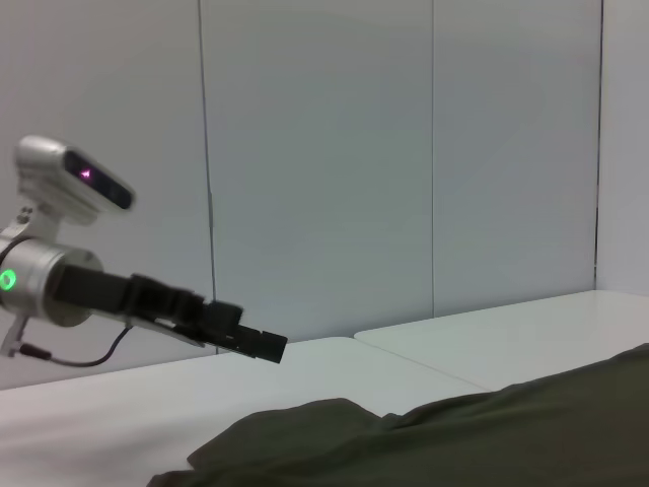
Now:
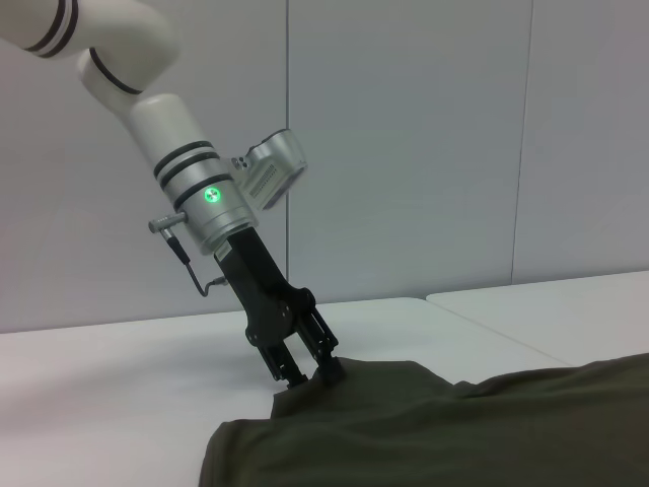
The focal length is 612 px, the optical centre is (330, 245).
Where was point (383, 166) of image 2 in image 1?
[305, 211]
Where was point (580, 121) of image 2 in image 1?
[485, 160]
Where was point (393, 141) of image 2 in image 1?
[314, 186]
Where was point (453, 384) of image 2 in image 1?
[381, 416]
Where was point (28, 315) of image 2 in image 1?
out of view
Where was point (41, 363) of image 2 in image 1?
out of view
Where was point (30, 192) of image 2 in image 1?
out of view
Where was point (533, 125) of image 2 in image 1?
[443, 166]
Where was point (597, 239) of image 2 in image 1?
[509, 269]
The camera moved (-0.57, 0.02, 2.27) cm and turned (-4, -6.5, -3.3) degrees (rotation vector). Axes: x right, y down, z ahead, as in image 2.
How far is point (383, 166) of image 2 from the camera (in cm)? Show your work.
In image 1: (305, 211)
Lens distortion: small
With the camera's turn undone = (305, 211) rotated by (4, 6.5, 3.3) degrees = (378, 168)
Shift in x = 378 − 383 = -5 px, too small to triangulate
Depth ≈ 90.1 cm
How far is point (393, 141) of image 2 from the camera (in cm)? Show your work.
In image 1: (314, 186)
Lens distortion: small
With the camera's turn undone = (314, 186) rotated by (4, 6.5, 3.3) degrees = (388, 143)
Shift in x = 388 − 393 = -5 px, too small to triangulate
Depth ≈ 90.0 cm
